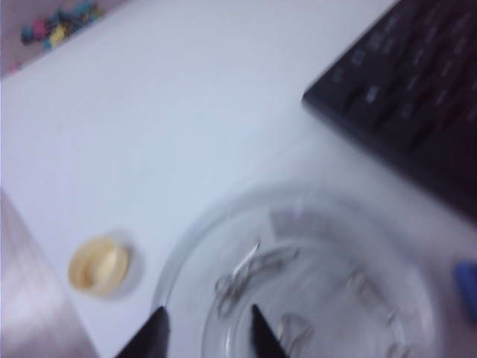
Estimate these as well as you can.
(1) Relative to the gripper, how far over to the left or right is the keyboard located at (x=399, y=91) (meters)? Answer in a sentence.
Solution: The side-to-side move that centers the gripper on the keyboard located at (x=399, y=91) is 0.103 meters to the right.
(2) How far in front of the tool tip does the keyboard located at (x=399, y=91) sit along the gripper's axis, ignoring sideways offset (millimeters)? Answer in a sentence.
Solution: Moving straight along its axis, the tool tip reaches the level of the keyboard located at (x=399, y=91) after 147 millimeters.
